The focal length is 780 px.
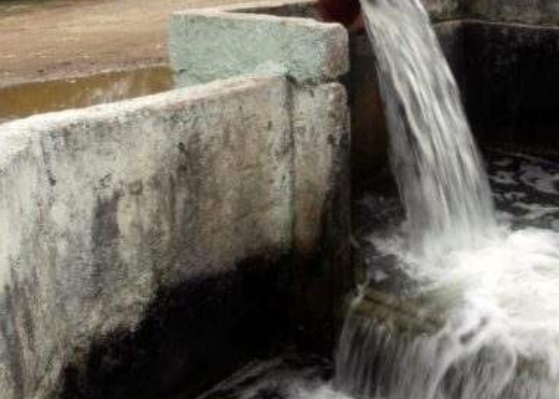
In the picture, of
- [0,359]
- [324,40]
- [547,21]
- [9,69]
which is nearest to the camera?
[0,359]

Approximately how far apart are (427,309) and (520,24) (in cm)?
347

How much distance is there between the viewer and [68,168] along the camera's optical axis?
3.24 meters

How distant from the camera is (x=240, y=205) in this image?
425 cm

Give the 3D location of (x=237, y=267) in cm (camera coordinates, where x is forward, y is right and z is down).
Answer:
(433, -23, 37)

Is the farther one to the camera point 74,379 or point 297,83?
point 297,83

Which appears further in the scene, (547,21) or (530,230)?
(547,21)

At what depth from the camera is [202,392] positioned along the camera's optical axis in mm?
4381

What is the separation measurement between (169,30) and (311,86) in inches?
44.3

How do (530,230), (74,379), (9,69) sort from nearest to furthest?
1. (74,379)
2. (530,230)
3. (9,69)

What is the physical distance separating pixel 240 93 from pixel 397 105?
1.85 meters

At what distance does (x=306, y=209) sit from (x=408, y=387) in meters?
1.14

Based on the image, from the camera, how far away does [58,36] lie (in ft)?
42.4

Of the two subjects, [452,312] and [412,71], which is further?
[412,71]

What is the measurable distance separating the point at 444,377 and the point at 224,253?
52.1 inches

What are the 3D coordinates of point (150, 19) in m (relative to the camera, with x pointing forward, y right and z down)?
(14.45, -2.40, -3.35)

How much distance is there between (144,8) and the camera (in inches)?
650

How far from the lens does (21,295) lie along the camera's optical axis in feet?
9.47

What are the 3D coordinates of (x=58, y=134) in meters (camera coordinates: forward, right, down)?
(3.20, -0.90, -0.27)

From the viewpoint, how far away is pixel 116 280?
3.63m

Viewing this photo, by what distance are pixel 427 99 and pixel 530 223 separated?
1.18 meters

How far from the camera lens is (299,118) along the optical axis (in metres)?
4.40

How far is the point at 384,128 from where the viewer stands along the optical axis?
6.16 m
